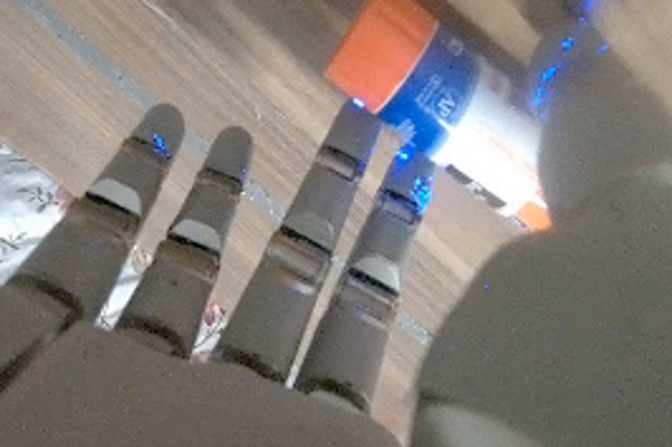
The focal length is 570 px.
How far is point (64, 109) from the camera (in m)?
0.332
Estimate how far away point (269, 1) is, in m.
0.171
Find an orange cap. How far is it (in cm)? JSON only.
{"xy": [387, 36], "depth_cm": 13.0}
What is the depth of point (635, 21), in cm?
12.0
